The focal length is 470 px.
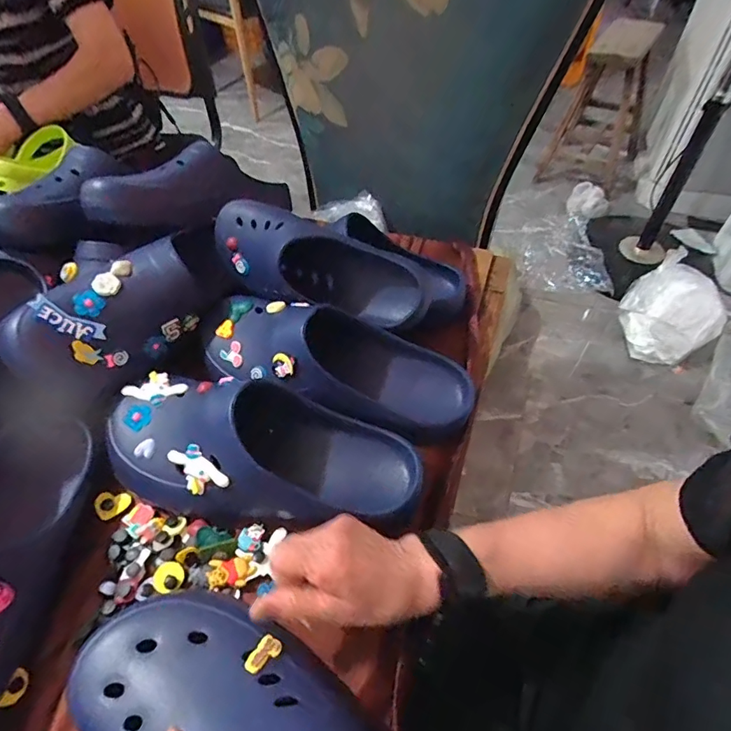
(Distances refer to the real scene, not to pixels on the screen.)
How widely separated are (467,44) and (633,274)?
105.8cm

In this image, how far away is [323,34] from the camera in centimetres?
59.5

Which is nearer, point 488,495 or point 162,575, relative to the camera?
point 162,575

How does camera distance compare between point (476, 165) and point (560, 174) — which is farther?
point (560, 174)

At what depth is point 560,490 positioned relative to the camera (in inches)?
40.76

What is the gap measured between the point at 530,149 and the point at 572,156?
14.7cm

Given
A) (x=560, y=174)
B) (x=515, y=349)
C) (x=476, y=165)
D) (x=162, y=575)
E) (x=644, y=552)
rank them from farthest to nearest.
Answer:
(x=560, y=174), (x=515, y=349), (x=476, y=165), (x=162, y=575), (x=644, y=552)

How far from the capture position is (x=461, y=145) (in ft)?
2.177

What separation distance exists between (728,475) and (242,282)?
1.588 ft

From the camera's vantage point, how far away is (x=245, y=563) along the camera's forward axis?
40.3 cm

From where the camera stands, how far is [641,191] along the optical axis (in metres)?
1.673

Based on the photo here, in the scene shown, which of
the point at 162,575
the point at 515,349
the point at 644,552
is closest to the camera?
the point at 644,552

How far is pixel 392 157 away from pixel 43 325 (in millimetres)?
506

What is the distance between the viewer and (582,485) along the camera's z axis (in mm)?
1054

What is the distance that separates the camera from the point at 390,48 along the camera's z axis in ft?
1.862

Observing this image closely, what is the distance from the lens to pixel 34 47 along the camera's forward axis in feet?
2.668

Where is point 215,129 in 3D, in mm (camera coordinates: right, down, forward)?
(-406, -638, 1269)

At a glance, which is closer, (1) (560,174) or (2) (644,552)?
(2) (644,552)

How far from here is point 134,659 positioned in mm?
322

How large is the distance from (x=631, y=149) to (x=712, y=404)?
3.200 feet

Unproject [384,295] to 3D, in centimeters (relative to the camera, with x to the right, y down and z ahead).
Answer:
(2.1, -7.6, 51.3)

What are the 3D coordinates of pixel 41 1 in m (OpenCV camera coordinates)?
(-0.531, -0.597, 0.770)

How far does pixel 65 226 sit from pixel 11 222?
0.175 feet
